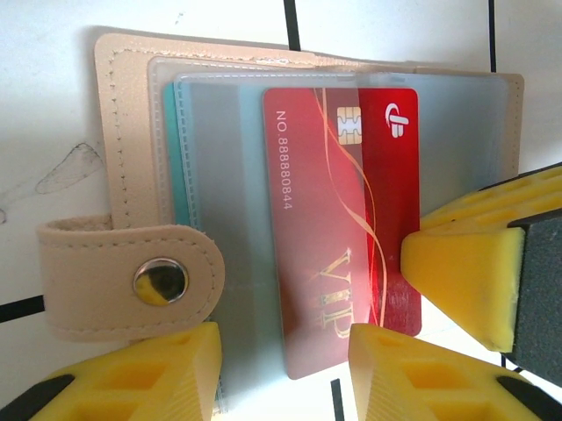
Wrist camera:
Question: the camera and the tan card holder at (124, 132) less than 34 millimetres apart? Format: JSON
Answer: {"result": false}

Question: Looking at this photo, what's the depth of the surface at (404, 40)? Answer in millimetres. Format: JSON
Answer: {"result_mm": 124}

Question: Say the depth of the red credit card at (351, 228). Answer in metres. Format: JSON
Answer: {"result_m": 0.106}

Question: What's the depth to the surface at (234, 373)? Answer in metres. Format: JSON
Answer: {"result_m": 0.098}

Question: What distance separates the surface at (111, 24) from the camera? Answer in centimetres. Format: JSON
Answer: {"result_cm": 8.1}

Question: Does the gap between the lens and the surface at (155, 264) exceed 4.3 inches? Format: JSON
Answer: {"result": false}

